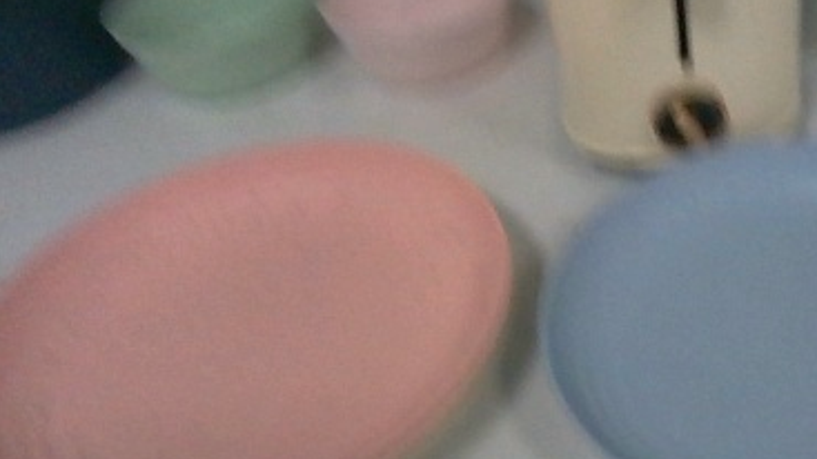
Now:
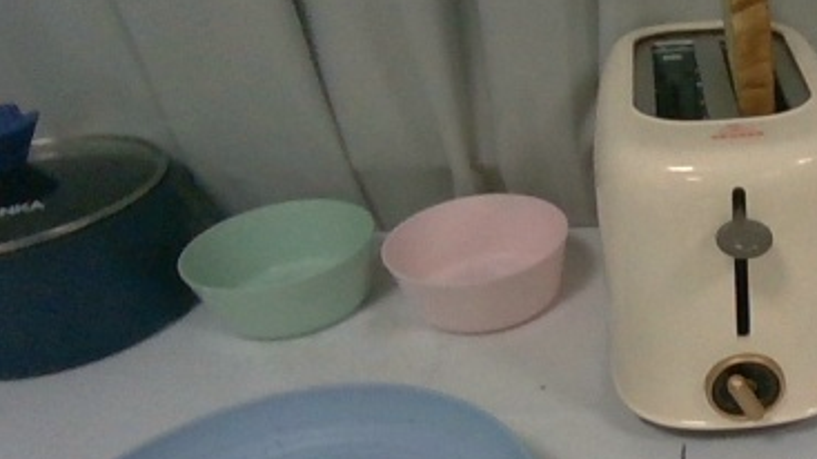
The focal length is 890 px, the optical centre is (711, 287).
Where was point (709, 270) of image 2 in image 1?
out of view
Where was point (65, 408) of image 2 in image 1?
[16, 172]
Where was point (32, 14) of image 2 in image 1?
out of view
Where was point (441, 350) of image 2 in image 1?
[390, 102]
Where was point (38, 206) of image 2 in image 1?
out of view
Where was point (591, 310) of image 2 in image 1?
[536, 58]
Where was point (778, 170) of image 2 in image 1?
out of view
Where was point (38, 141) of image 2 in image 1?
out of view
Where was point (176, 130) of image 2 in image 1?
out of view
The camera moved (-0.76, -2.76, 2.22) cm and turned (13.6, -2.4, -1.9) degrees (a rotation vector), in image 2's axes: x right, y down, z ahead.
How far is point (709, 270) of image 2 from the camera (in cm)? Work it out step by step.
In image 1: out of view, so can't triangulate
Estimated depth ≈ 41.2 cm
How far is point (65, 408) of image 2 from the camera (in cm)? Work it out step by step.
In image 1: (16, 172)
Lens distortion: too large to triangulate
Estimated depth ≈ 52.5 cm
